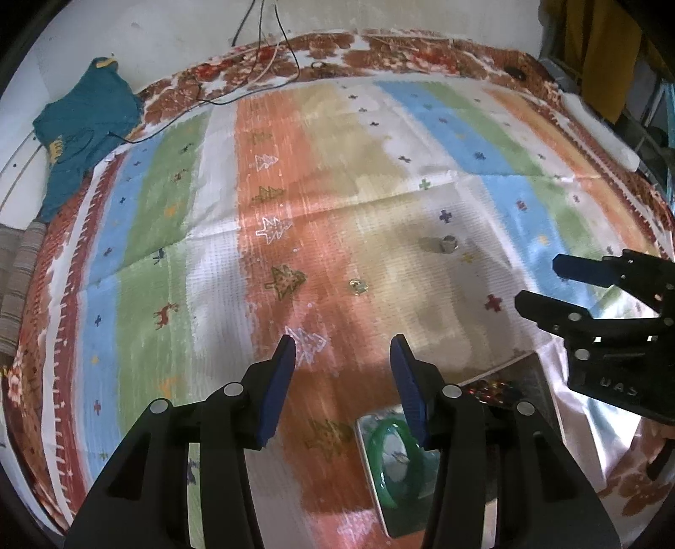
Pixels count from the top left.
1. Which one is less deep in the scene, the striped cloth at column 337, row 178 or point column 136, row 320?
Point column 136, row 320
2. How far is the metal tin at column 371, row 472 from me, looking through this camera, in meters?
Approx. 0.118 m
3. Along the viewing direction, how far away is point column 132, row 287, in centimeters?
Approx. 24.2 cm
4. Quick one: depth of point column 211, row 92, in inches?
Approx. 19.2 in
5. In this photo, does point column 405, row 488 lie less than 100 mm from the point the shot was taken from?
No
